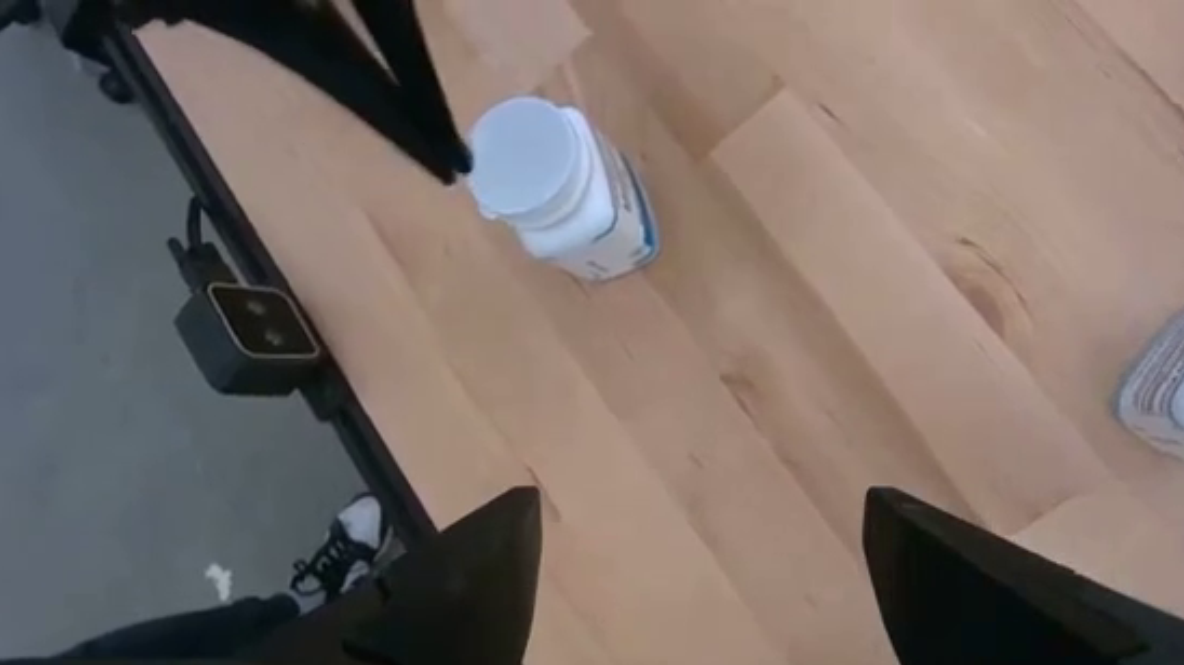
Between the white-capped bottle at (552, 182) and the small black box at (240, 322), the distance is 18 centimetres.
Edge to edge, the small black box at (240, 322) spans 5 centimetres.
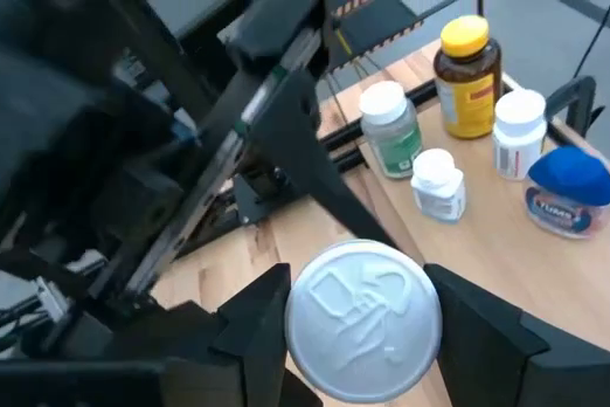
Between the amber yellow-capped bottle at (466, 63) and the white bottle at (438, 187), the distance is 14 centimetres.
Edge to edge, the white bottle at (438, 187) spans 5 centimetres.
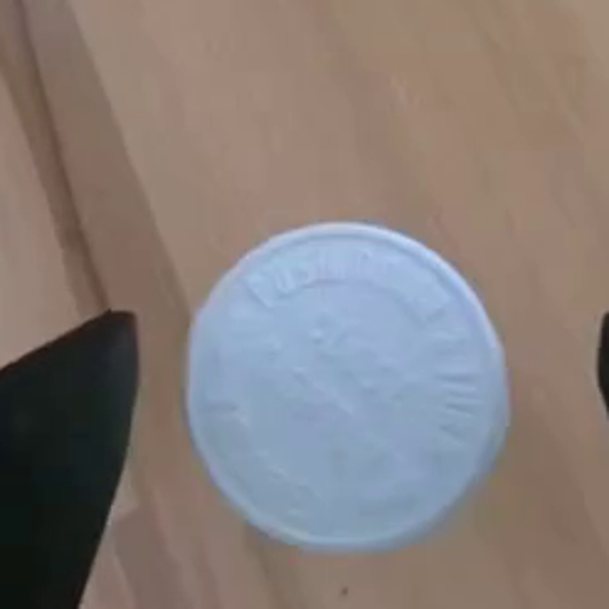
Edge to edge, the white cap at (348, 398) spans 4 centimetres.
